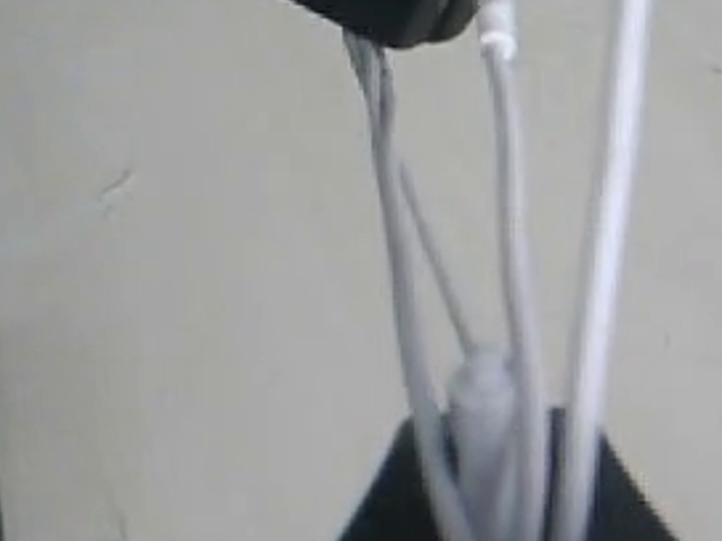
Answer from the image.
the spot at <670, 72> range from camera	594 millimetres
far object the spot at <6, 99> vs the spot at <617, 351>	the spot at <6, 99>
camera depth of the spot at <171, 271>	574 millimetres
